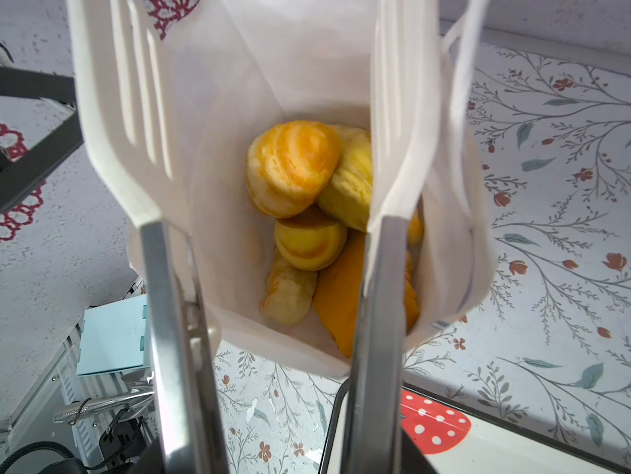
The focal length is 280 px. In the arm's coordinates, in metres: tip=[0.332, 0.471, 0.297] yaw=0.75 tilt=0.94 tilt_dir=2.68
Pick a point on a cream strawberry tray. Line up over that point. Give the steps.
Cream strawberry tray: at (486, 462)
Spot straight below the gripper: (383, 380)
Error right in the image ≈ 0.084 m
Error up in the image ≈ -0.064 m
Image right, in the arm's axes = (cos(yaw), sin(yaw)) = (cos(0.75), sin(0.75)) = (0.732, 0.682)
Image up, in the arm's axes = (-sin(yaw), cos(yaw)) = (-0.682, 0.732)
Move = error right * image right + error up * image up = 0.084 * (0.732, 0.682) + (-0.064) * (-0.682, 0.732) = (0.105, 0.010) m
New position = tip + move = (0.332, 0.471) + (0.105, 0.010) = (0.437, 0.481) m
Length of the move = sqrt(0.105^2 + 0.010^2) = 0.105 m
Lined up before the move (within 0.02 m)? 0.105 >= 0.02, so no
